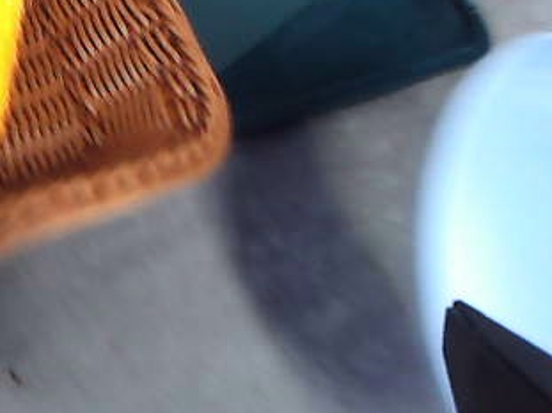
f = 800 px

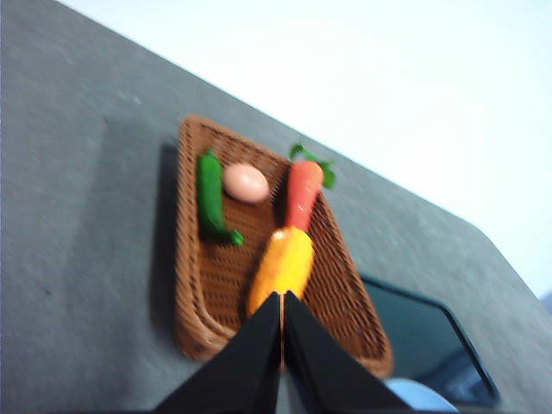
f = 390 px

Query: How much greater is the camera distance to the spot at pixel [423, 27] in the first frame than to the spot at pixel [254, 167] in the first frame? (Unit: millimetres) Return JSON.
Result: {"estimate_mm": 114}
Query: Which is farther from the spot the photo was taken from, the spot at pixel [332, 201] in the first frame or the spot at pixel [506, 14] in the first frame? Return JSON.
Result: {"estimate": "spot at pixel [506, 14] in the first frame"}
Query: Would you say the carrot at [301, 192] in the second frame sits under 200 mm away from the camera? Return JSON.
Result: {"estimate": false}
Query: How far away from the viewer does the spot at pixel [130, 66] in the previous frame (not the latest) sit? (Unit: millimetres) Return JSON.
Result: {"estimate_mm": 354}
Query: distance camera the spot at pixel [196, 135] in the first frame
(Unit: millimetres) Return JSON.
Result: {"estimate_mm": 334}
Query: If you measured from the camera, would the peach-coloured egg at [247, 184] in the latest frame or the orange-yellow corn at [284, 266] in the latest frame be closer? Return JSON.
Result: {"estimate": "orange-yellow corn"}
